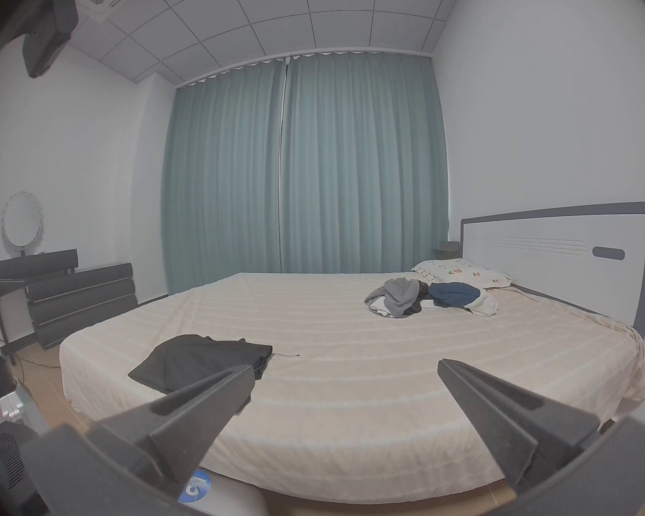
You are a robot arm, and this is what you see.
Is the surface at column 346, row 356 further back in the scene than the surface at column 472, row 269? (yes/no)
no
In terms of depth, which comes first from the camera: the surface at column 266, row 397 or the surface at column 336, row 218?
the surface at column 266, row 397
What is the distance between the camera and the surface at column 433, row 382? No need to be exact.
334 millimetres
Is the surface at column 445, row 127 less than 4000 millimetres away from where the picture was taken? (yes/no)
yes
